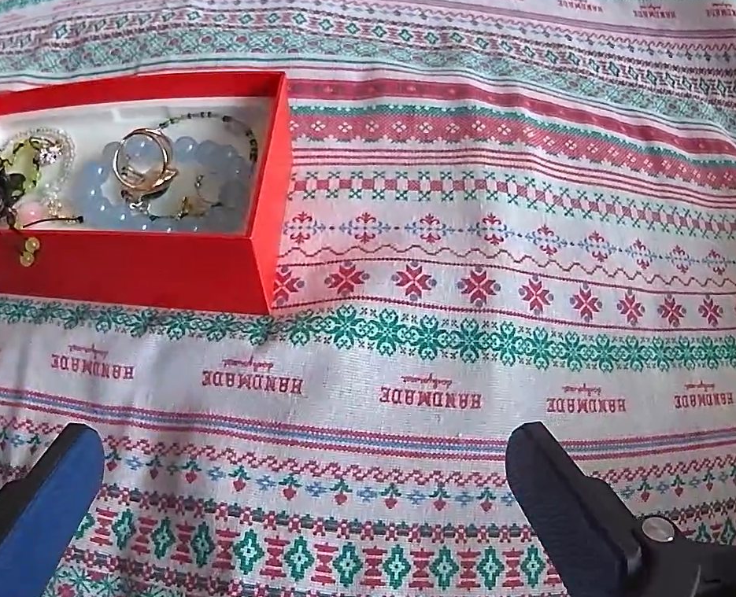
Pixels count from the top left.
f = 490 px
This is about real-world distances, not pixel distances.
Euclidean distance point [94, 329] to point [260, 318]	7.5 cm
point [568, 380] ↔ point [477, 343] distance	4.6 cm
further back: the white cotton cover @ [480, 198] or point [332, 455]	the white cotton cover @ [480, 198]
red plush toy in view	no
